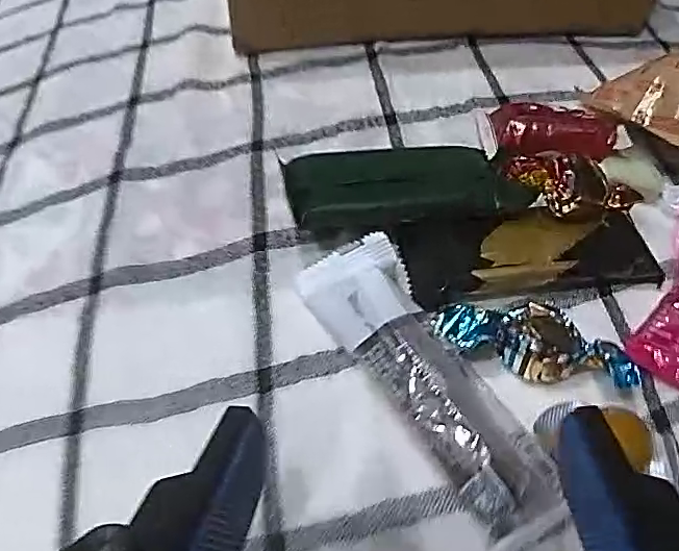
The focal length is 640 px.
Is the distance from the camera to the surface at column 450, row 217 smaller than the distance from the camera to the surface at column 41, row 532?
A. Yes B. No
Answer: B. No
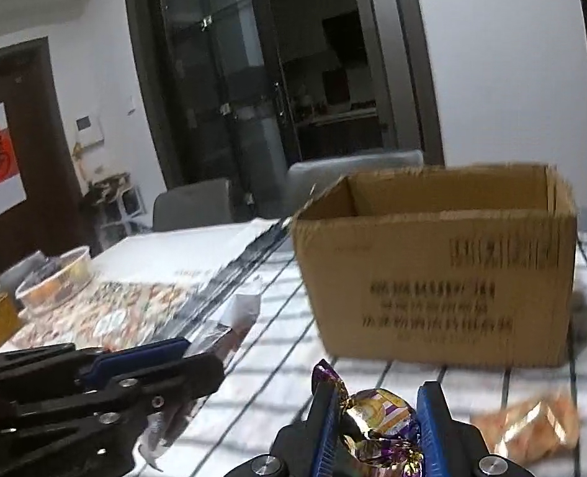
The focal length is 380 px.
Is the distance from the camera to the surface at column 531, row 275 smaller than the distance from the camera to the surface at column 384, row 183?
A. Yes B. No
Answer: A. Yes
